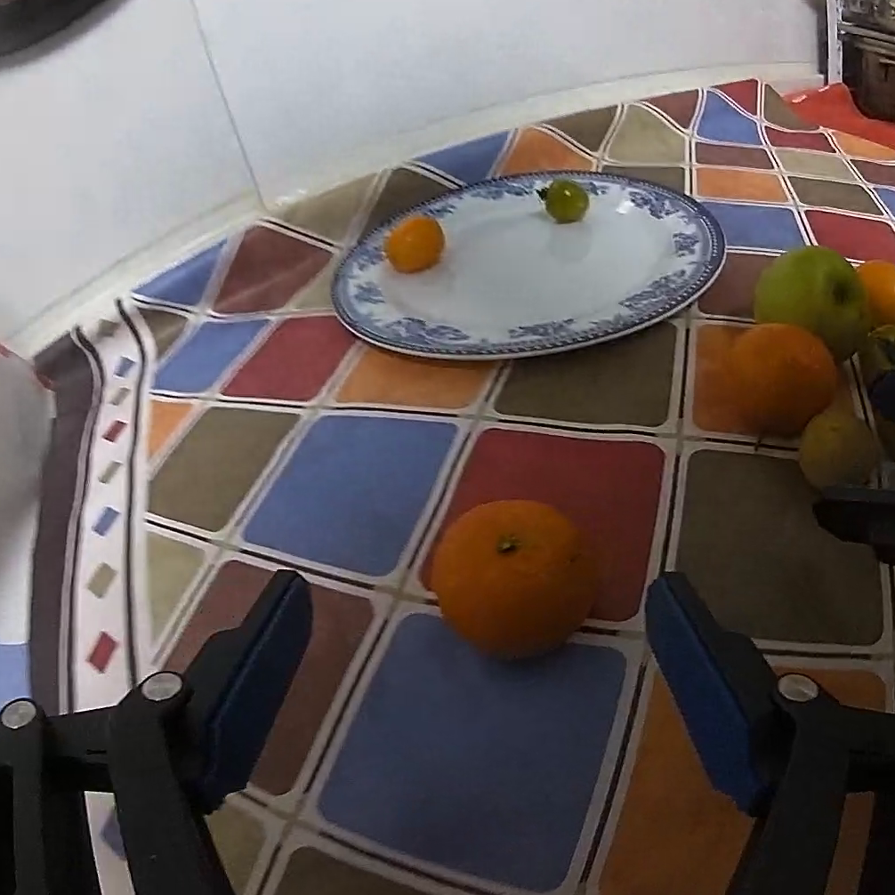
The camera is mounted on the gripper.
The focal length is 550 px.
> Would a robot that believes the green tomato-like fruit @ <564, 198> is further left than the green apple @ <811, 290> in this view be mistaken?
No
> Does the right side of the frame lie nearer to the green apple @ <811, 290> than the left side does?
Yes
